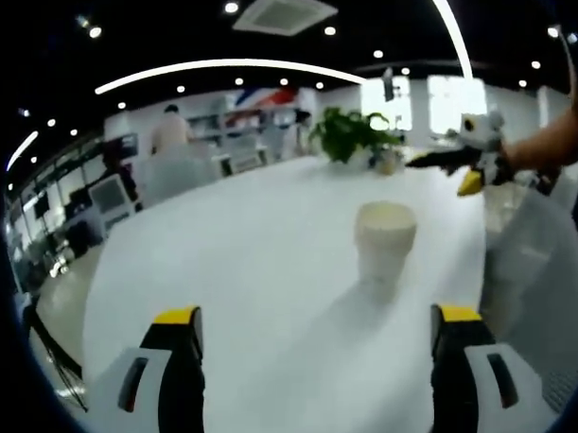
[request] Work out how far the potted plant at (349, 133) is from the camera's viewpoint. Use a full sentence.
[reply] The distance from the camera to the potted plant at (349, 133) comes out to 72.0 cm.
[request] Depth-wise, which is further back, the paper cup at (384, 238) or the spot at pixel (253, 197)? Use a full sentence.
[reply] Of the paper cup at (384, 238) and the spot at pixel (253, 197), the camera is farther from the spot at pixel (253, 197).
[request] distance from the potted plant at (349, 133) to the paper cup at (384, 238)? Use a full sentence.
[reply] The segment joining the potted plant at (349, 133) and the paper cup at (384, 238) has a length of 65.4 cm.
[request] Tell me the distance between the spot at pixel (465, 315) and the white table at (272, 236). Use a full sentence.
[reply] The Euclidean distance from the spot at pixel (465, 315) to the white table at (272, 236) measures 38.5 cm.
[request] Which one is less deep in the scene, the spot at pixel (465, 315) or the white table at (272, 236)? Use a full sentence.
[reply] Comparing the spot at pixel (465, 315) and the white table at (272, 236), the smaller distance from the camera belongs to the spot at pixel (465, 315).
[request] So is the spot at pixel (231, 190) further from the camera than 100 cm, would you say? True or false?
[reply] False
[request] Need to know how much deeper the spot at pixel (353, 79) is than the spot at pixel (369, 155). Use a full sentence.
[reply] The spot at pixel (353, 79) is farther from the camera than the spot at pixel (369, 155) by 385.7 cm.
